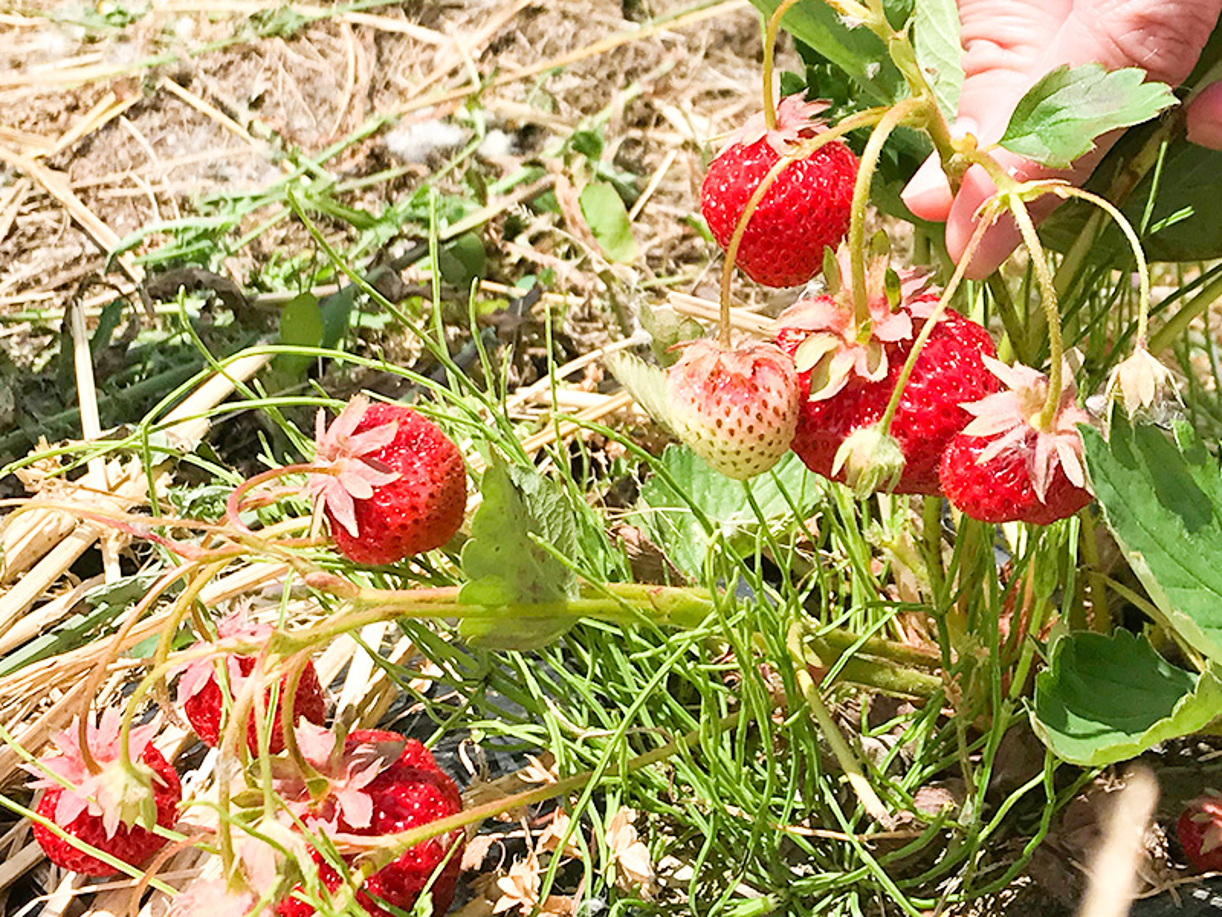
Q: Guess how far the strawberry stem at x=520, y=800 is from the lens. (in meters)
A: 0.405 meters.
Q: The unripe white strawberry at x=733, y=405 width (meters)?
A: 0.025 meters.
Q: Give me the range from the camera to the green strawberry leaf at x=518, y=561. (in meters)
A: 0.380 meters.
Q: To grasp the green strawberry leaf at x=518, y=561, what opening width is needed (meters)?
A: 0.022 meters.
Q: How long is the cluster of strawberries at x=862, y=356 from one end to the other (meters)?
A: 0.088 meters.
Q: Jaw opening for the strawberry stem at x=520, y=800 (meters)?
A: 0.003 meters.
Q: I want to know how far the unripe white strawberry at x=733, y=405 is from the camera. (in meters)
A: 0.359 meters.
